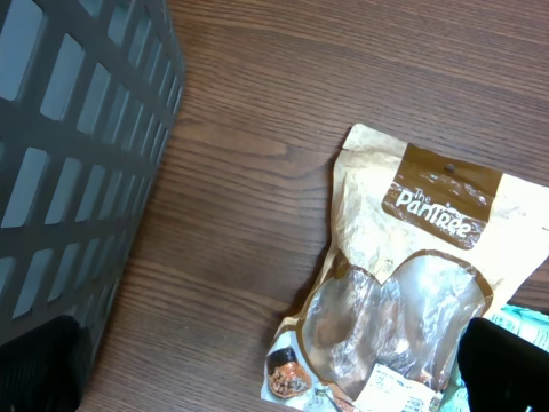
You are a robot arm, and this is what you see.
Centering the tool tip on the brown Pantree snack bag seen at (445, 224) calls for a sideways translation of 13.0 cm right.
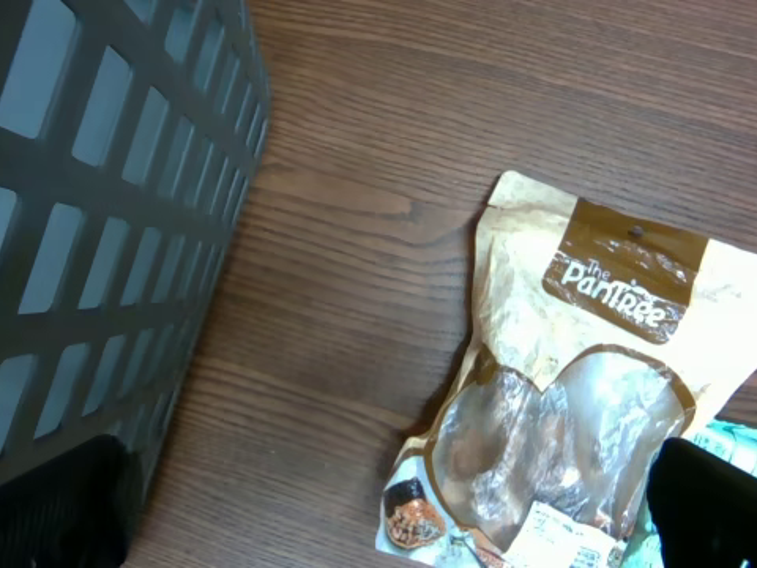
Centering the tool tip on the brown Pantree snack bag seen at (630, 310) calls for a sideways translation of 13.0 cm right.
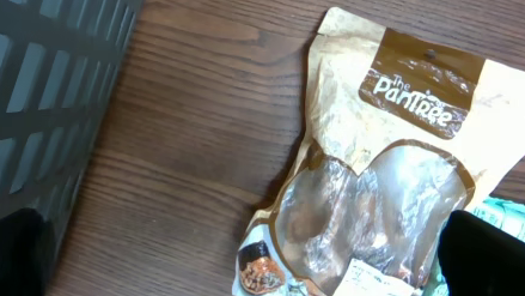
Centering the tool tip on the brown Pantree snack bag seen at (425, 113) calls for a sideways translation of 13.0 cm right.
